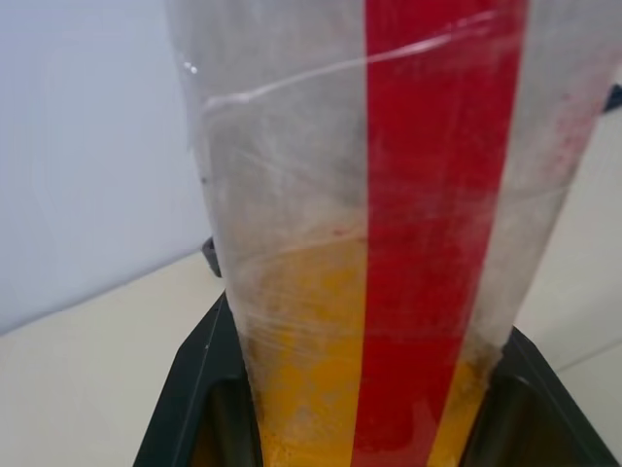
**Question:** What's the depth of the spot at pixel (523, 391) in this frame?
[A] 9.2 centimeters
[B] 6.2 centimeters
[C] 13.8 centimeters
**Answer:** B

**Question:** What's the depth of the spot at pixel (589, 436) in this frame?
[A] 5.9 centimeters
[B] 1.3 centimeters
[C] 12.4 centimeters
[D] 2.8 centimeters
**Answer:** A

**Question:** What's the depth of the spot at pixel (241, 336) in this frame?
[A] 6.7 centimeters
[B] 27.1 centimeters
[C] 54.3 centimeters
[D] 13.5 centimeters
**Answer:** A

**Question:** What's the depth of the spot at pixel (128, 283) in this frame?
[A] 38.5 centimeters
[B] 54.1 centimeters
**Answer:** B

